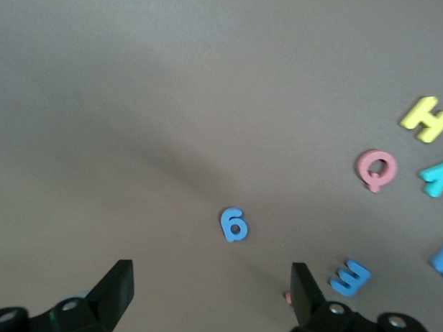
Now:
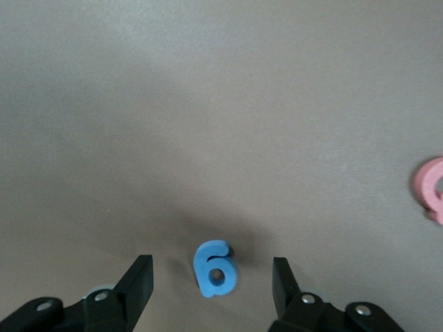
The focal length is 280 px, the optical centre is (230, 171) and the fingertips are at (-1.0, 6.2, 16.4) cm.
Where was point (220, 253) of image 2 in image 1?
[237, 215]
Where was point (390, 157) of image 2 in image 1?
[341, 149]
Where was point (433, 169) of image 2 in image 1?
[367, 157]
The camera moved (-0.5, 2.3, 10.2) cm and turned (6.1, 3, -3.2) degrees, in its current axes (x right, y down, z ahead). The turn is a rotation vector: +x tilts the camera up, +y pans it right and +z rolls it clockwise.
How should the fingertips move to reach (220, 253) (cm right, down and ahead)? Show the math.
Match in image 1: (237, 215)
Lens distortion: small
Without the rotation = (237, 215) rotated by (-6.1, -3, 3.2) degrees = (219, 246)
Disparity in y = 246 - 253 = -7 px, too small to triangulate
Depth ~ 16.8 cm
Right of the camera = (x - centre x) * depth / focal length = (220 - 230) * 16.8 / 280 = -0.6 cm
Down from the camera = (y - centre y) * depth / focal length = (253 - 171) * 16.8 / 280 = 4.9 cm
From the fingertips = (right, down, depth) - fingertips = (-0.6, 4.9, 16.8) - (-1.0, 6.2, 16.4) = (0.4, -1.3, 0.4) cm
Is that point where the fingertips would close? maybe
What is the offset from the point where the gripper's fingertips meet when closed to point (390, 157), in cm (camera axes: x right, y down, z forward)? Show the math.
Match in image 1: (341, 149)
Lens distortion: small
Without the rotation = (341, 149) rotated by (-6.1, -3, 3.2) degrees = (324, 185)
Disparity in x = 324 - 390 = -66 px
Pixels from centre = 324 - 230 = 94 px
Depth = (focal length * move right - pixels from centre * move ahead) / disparity = (280 * (-0.5) - 94 * 10.2) / (-66) = (-140 - 958.8) / (-66) = -1098.8 / (-66) = 16.6 cm
Right of the camera ~ 9.6 cm
Down from the camera ~ -0.9 cm
From the fingertips = (right, down, depth) - fingertips = (9.6, -0.9, 16.6) - (-1.0, 6.2, 16.4) = (10.6, -7.1, 0.2) cm
Is that point where the fingertips would close? no
